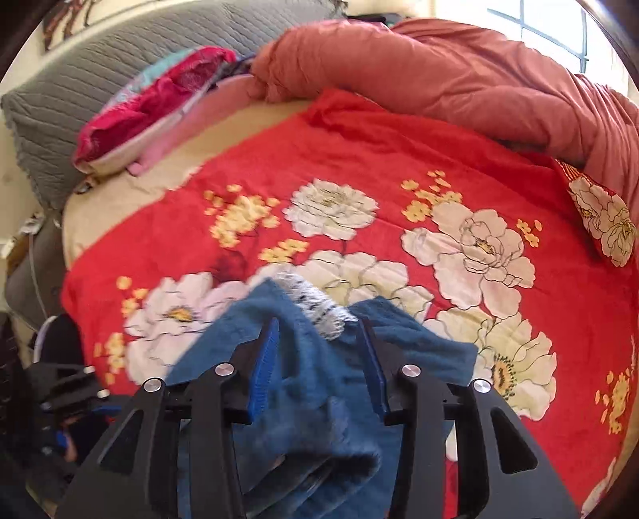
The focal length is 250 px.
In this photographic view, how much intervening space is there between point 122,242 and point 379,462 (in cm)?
40.1

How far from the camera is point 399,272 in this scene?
0.23 m

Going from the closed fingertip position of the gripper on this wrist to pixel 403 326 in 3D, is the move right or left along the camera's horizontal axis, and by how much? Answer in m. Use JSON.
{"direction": "right", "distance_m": 0.064}

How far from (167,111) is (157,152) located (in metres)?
0.14

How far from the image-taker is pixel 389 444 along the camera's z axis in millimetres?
120

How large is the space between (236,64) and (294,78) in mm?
517

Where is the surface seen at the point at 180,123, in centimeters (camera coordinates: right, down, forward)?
(-41.1, -42.0, 56.8)

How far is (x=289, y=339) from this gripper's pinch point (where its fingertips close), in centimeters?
2.9

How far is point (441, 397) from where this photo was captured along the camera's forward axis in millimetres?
60

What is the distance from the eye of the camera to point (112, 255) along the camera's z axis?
26.6cm

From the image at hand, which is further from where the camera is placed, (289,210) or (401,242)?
(289,210)

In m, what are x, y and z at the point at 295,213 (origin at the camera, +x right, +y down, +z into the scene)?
(-0.027, -0.061, 0.296)

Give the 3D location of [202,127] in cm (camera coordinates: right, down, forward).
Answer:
(-35.3, -41.7, 60.9)

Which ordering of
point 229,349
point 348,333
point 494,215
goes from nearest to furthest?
point 229,349 < point 348,333 < point 494,215

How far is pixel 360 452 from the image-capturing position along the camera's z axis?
99 millimetres

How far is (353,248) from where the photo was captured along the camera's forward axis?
0.25 metres

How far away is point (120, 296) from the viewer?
0.735 ft

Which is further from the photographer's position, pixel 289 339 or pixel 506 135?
pixel 506 135

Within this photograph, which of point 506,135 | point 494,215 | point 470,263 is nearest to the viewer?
point 470,263

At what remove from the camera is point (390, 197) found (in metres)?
0.30

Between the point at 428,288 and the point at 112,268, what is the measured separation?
38.6 centimetres

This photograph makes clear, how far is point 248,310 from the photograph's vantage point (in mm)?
164

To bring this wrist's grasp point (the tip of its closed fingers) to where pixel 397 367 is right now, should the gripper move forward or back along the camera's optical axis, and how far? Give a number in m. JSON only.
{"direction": "back", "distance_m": 0.049}

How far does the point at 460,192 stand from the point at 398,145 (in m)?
0.14

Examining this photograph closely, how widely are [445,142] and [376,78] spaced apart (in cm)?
20.7

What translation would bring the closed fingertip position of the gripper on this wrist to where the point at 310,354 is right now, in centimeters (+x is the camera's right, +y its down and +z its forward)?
(-0.5, 1.9, 1.2)

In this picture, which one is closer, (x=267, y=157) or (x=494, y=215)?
(x=494, y=215)
